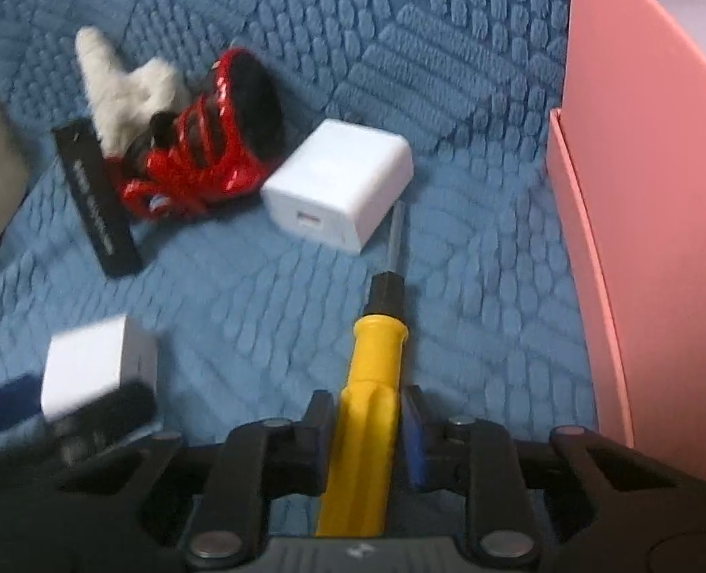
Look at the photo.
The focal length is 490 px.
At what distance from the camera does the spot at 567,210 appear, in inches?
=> The spot at 567,210 sits about 7.6 in away.
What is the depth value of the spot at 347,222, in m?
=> I'd say 0.204 m.
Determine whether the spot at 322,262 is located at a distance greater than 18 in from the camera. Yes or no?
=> no
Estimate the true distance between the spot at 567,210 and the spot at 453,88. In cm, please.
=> It's about 8.0 cm.
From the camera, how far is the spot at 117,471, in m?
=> The camera is 0.075 m from the spot at 117,471.
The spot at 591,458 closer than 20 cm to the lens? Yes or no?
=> yes
